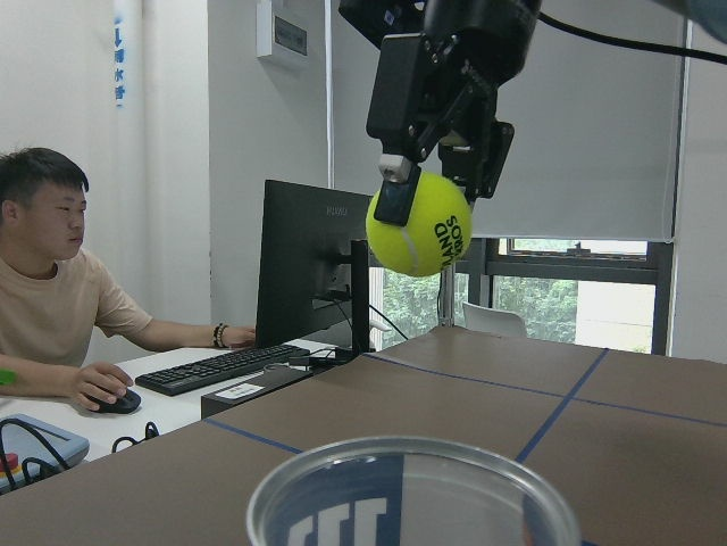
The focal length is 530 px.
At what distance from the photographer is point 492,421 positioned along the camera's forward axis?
0.729m

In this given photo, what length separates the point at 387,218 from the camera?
0.332 metres

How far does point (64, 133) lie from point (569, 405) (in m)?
2.439

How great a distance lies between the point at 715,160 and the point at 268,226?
186.7 cm

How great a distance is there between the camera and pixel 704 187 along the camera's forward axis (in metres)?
2.022

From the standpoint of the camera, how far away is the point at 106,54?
93.28 inches

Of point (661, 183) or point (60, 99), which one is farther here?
point (60, 99)

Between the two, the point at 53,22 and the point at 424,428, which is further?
the point at 53,22

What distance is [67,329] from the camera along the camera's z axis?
4.330 feet

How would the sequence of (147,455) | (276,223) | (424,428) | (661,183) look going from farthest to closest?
(661,183), (276,223), (424,428), (147,455)

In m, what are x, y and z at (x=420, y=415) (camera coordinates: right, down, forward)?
(0.081, 0.199, 0.749)

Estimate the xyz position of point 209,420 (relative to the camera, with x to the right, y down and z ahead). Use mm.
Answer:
(-210, 198, 720)

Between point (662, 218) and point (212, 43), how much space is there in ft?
6.632

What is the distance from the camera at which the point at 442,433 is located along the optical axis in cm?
68.6

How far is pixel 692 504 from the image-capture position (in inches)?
20.43

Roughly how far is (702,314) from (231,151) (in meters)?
2.058

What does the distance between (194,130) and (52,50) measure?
0.743 meters

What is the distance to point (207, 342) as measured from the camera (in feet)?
5.042

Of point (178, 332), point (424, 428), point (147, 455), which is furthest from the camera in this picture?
point (178, 332)

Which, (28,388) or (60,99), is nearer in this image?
(28,388)

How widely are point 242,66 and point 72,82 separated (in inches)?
30.63

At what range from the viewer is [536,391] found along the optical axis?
2.821 ft

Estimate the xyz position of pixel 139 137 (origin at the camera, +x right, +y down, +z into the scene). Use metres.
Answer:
(-0.999, -0.615, 2.347)
